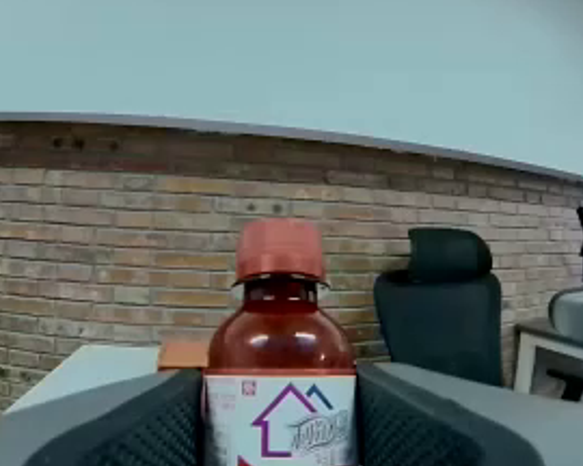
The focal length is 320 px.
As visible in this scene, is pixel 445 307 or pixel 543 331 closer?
pixel 445 307

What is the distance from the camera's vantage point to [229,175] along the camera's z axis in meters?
0.965

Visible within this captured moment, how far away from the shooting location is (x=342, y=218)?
3.456 feet

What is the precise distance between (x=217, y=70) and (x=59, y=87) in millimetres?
437

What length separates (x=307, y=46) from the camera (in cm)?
86.8

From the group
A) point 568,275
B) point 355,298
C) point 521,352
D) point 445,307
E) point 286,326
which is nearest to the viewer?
point 286,326

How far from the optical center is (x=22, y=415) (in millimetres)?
50

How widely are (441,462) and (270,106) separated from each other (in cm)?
88.6

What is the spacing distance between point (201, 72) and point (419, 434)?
0.914 meters

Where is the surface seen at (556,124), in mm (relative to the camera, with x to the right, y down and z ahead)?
(1141, -449, 1149)

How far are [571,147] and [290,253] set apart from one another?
169.3 cm

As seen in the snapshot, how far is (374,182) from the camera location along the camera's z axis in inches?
42.69

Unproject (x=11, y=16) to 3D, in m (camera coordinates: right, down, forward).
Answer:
(-0.820, -0.635, 0.647)

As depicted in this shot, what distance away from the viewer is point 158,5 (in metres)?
0.759

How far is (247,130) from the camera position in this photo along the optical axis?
88.1 centimetres

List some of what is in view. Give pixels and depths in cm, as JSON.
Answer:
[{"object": "small brown bottle", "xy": [277, 443], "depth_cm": 8.1}]

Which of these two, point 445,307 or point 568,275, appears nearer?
point 445,307

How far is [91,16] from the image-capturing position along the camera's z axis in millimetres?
712
